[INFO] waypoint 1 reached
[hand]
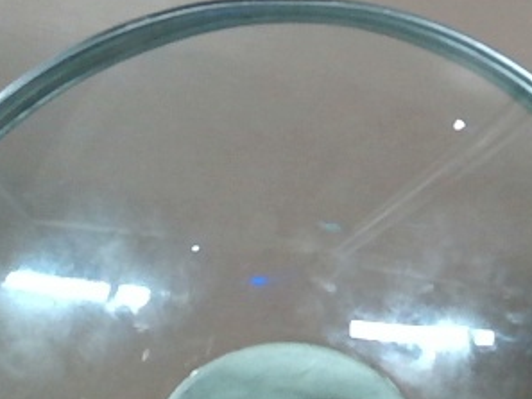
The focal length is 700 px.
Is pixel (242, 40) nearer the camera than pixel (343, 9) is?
No.
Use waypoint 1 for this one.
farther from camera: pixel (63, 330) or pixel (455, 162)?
pixel (455, 162)
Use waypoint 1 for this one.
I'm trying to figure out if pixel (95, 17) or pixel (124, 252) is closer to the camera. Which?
pixel (124, 252)
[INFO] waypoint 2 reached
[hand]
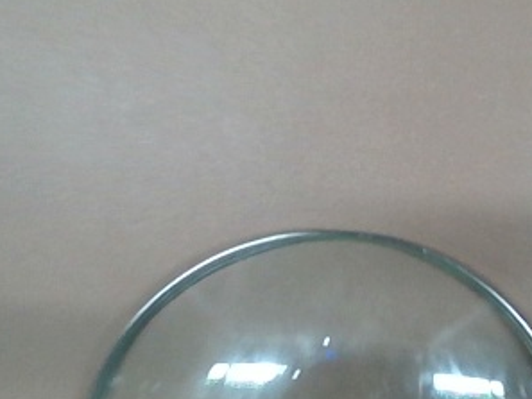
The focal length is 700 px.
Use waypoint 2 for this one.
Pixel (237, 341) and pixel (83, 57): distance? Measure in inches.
6.0
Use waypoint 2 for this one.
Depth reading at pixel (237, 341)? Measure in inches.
13.3
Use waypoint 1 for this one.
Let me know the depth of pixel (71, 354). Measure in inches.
9.8
